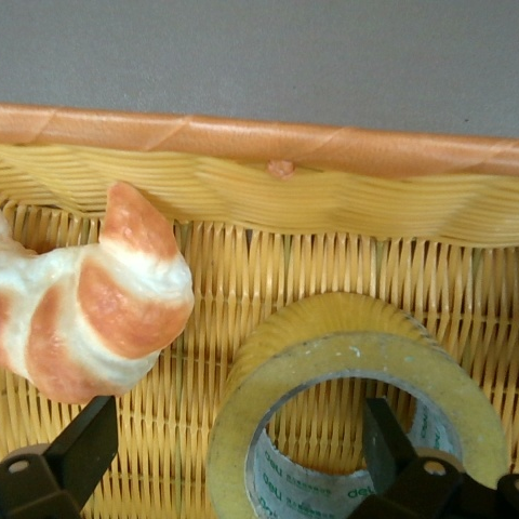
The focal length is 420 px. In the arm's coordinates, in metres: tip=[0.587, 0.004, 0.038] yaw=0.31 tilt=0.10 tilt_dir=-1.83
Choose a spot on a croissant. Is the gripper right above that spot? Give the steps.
Croissant: pixel (63, 297)
Spot straight below the gripper: (239, 422)
Error right in the image ≈ -0.064 m
Error up in the image ≈ 0.052 m
Image right, in the arm's axes = (cos(yaw), sin(yaw)) = (cos(0.31), sin(0.31)) = (0.952, 0.305)
Image up, in the arm's axes = (-sin(yaw), cos(yaw)) = (-0.305, 0.952)
Move = error right × image right + error up × image up = -0.064 × (0.952, 0.305) + 0.052 × (-0.305, 0.952) = (-0.077, 0.030) m
New position = tip + move = (0.587, 0.004) + (-0.077, 0.030) = (0.510, 0.034) m
Distance to move = √((-0.077)² + 0.030²) = 0.083 m
Lined up (within 0.02 m)? 0.083 ≥ 0.02, so no
